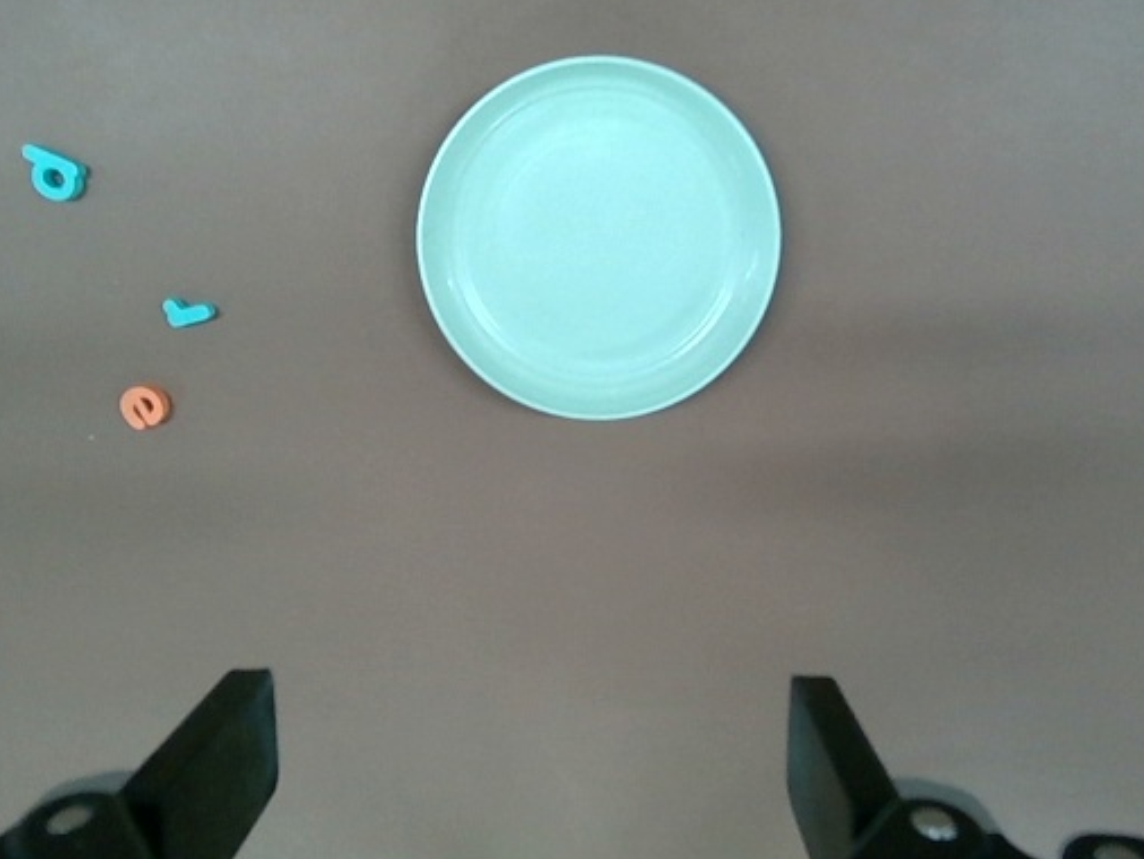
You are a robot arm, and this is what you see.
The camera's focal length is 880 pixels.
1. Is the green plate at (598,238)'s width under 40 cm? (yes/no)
Yes.
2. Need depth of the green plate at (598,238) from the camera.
About 498 mm.
